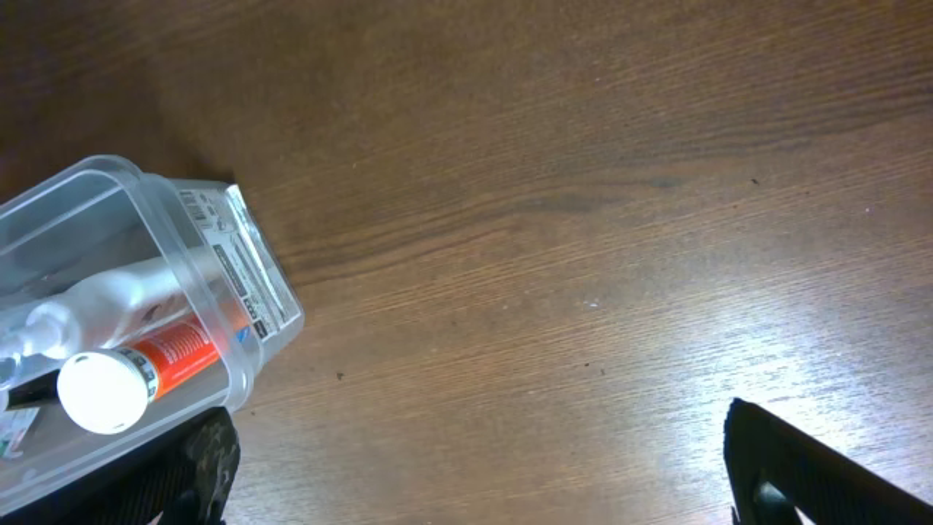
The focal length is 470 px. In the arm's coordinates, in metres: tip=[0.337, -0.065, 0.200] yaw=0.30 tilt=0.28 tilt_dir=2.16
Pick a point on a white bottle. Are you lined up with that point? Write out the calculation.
White bottle: at (127, 299)
Spot straight below the gripper: (491, 263)
Error right in the picture ≈ -0.168 m
Error up in the picture ≈ -0.004 m
Picture right, in the arm's axes = (cos(yaw), sin(yaw)) = (cos(0.30), sin(0.30)) = (0.955, 0.296)
Picture up, in the arm's axes = (-sin(yaw), cos(yaw)) = (-0.296, 0.955)
Move = error right · picture right + error up · picture up = -0.168 · (0.955, 0.296) + (-0.004) · (-0.296, 0.955) = (-0.159, -0.054) m
Target = tip + move = (0.337, -0.065) + (-0.159, -0.054) = (0.178, -0.119) m
Length of the move = √((-0.159)² + (-0.054)²) = 0.168 m
Lined up (within 0.02 m)? 0.168 ≥ 0.02, so no
